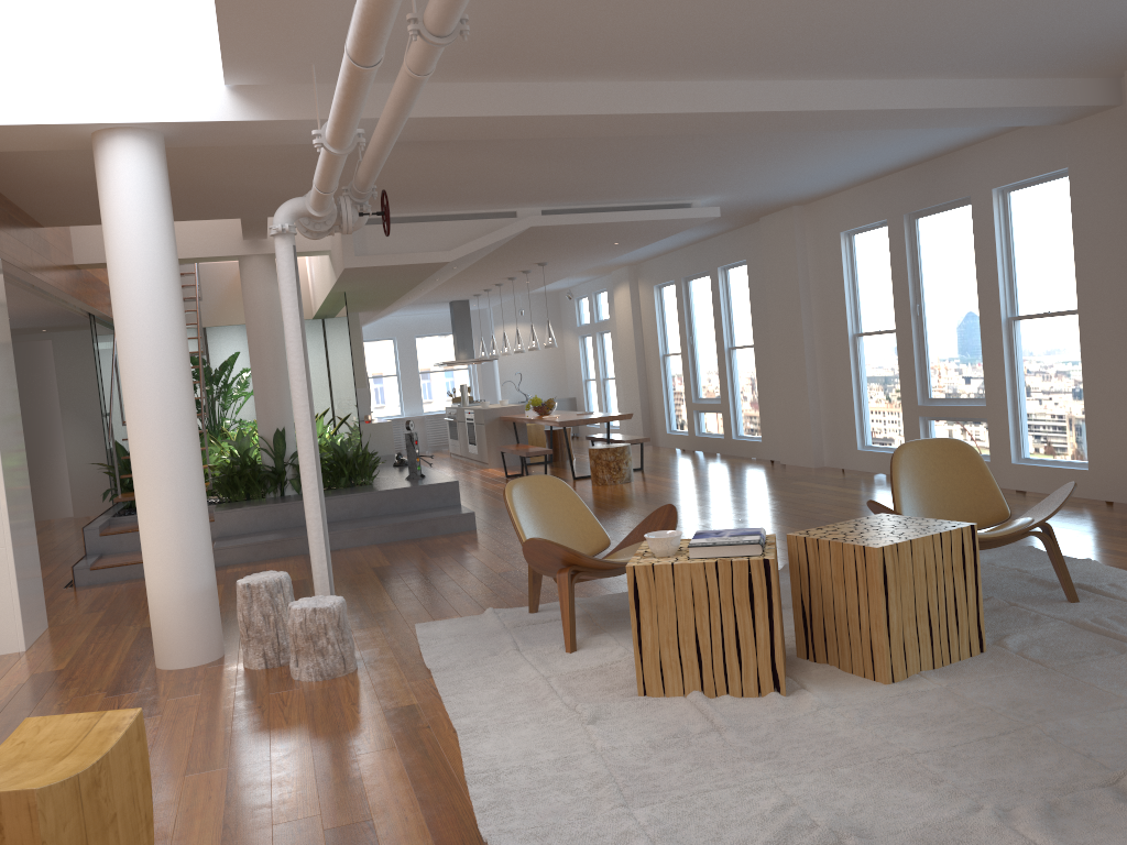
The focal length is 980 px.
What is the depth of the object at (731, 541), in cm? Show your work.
Edge pixels: (688, 544), (766, 541)
Physical size ≈ 30.6 cm
Apparent size = √((766 - 688)² + (544 - 541)²) = 78 px
Distance = focal length · physical size / apparent size = 980 · 30.6 / 78 = 384.5 cm
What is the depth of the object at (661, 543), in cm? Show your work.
Edge pixels: (644, 536), (681, 536)
Physical size ≈ 14.7 cm
Apparent size = 681 - 644 = 37 px
Distance = focal length · physical size / apparent size = 980 · 14.7 / 37 = 389.4 cm
